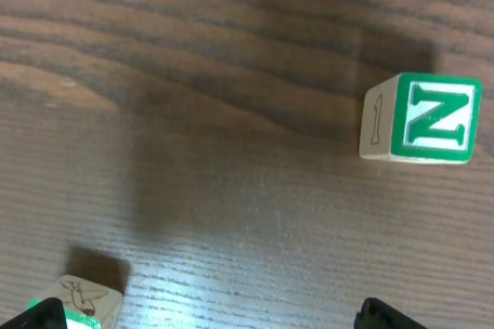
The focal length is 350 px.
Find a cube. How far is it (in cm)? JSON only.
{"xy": [420, 108], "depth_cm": 12.1}
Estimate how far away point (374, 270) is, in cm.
15.7
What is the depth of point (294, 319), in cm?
16.1
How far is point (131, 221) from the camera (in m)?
0.161
